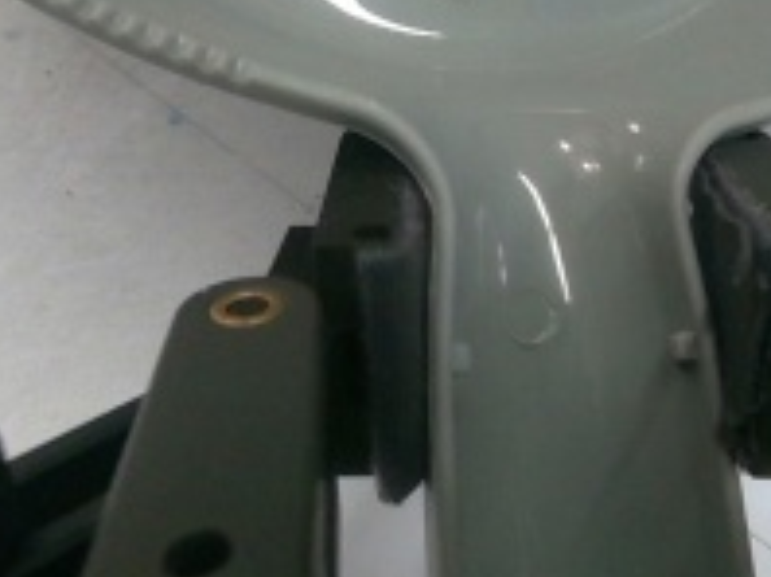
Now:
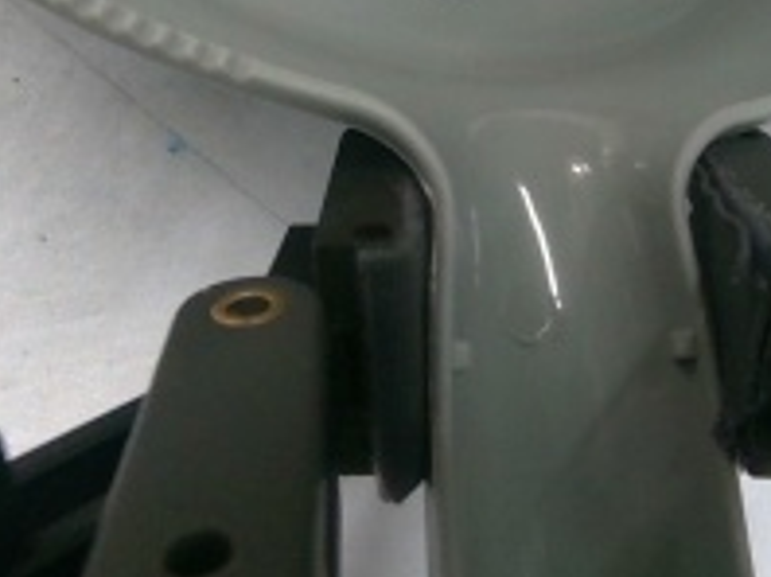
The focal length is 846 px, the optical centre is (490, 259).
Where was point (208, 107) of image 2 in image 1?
[202, 88]
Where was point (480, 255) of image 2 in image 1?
moved
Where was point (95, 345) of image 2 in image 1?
[112, 277]
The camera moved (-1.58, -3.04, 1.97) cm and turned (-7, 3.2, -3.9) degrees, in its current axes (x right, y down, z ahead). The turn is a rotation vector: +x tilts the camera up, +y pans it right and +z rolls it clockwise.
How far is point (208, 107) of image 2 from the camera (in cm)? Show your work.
Same point in image 1: (202, 88)
Lens distortion: small
Without the rotation = (202, 88) rotated by (7, -3.2, 3.9) degrees = (154, -50)
Disparity in y = -50 - 107 = -157 px
Pixels from centre = -50 - 259 = -309 px
Depth = (focal length * move down - pixels from centre * move ahead) / disparity = (846 * (-3.04) - (-309) * 1.97) / (-157) = (-2571.84 - (-608.73)) / (-157) = -1963.11 / (-157) = 12.5 cm
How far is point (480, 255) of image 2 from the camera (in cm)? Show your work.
Same point in image 1: it moved, so can't triangulate
Depth by eye ~ 9.1 cm
